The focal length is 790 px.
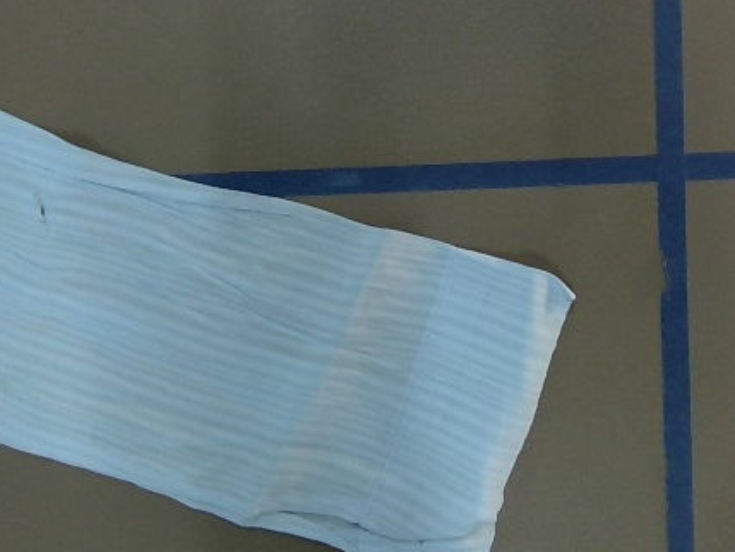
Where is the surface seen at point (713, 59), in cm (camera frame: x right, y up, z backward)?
(12.8, 8.0, -28.5)

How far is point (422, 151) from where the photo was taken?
0.299 m

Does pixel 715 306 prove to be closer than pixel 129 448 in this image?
Yes

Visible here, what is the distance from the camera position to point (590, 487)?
303mm

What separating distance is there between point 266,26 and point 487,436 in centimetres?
17.6

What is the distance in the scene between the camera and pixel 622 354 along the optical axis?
0.298m

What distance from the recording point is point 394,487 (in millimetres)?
303

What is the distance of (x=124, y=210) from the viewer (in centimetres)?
30.8

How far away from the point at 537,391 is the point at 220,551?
14.0cm

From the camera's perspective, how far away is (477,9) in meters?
0.292

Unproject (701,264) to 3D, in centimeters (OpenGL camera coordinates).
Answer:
(12.5, 0.4, -29.1)

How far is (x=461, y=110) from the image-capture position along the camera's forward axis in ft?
0.971

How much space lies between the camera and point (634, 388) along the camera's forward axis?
29.8 cm

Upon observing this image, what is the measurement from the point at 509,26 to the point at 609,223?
0.083 m

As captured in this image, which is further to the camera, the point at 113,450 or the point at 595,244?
the point at 113,450

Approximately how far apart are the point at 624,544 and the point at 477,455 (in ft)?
0.221

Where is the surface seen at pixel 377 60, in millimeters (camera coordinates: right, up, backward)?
(4, 82, -298)

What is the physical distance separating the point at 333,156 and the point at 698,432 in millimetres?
173

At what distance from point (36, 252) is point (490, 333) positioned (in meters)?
0.177

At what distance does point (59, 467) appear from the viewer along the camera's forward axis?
32.3 cm

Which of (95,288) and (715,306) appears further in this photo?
(95,288)
